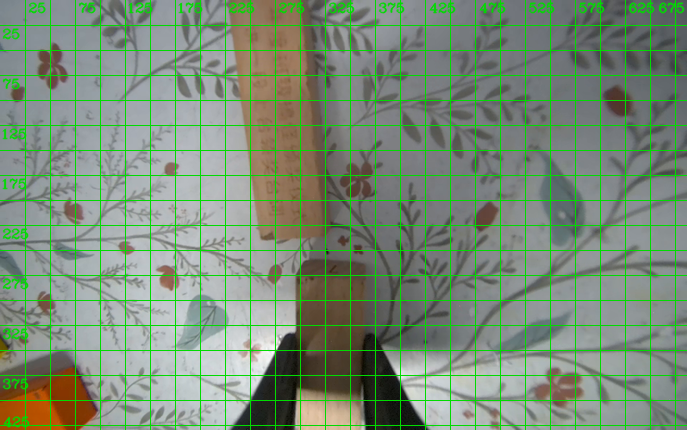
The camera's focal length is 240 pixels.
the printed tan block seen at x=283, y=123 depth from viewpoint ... 80 mm
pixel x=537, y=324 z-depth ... 90 mm
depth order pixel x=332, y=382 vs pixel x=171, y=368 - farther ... pixel x=171, y=368
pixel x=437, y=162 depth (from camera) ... 87 mm
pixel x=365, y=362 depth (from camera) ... 82 mm
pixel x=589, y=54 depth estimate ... 76 mm
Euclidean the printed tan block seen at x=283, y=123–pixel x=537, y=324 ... 115 mm
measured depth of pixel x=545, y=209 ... 84 mm
